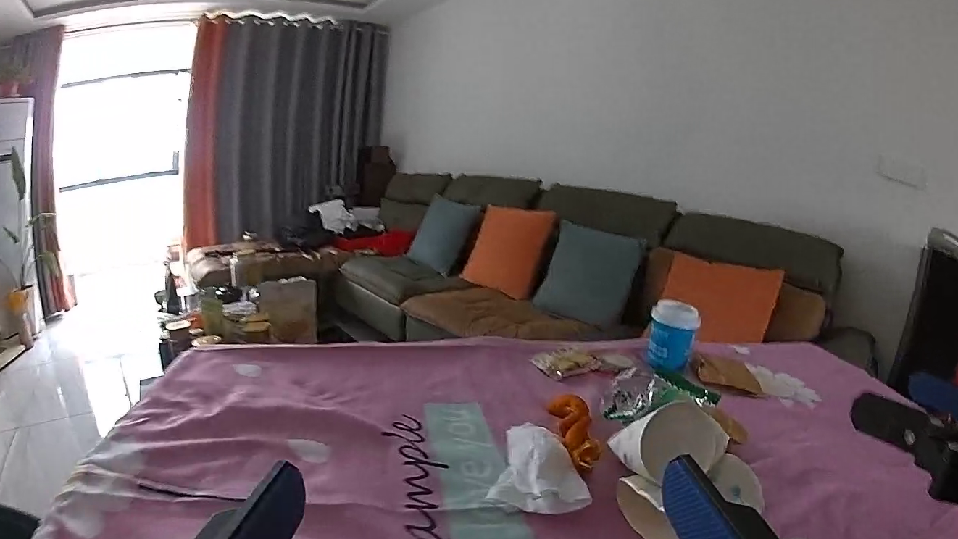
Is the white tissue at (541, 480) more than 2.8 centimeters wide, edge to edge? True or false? true
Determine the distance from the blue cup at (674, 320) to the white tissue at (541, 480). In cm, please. 27.5 centimeters
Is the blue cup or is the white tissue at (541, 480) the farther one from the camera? the blue cup
